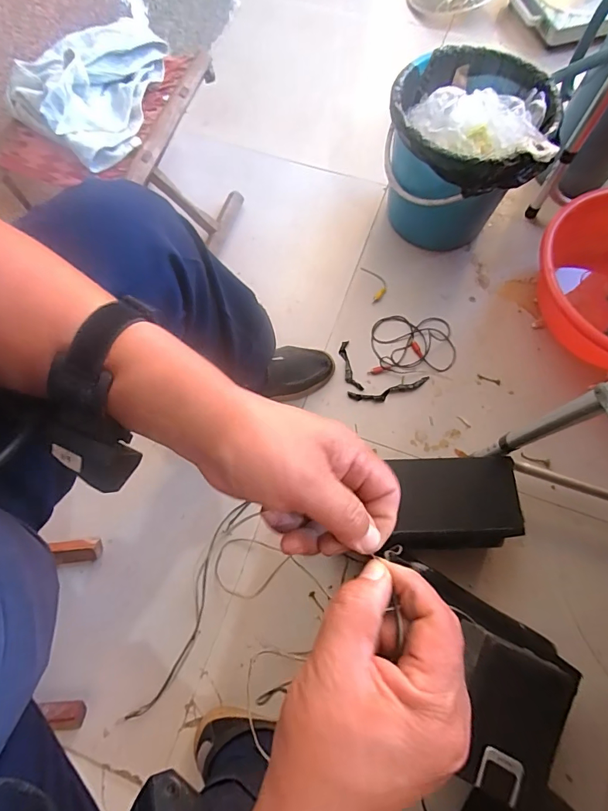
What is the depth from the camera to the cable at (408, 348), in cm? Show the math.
Edge pixels: (370, 347), (455, 347)
Actual span across the line of sight ≈ 16.4 cm
Span in pixels = 455 − 370 = 85 px
Focal length ≈ 410 px
Distance from the camera = focal length × actual span ÷ span in pixels = 410 × 16.4 ÷ 85 = 79.1 cm
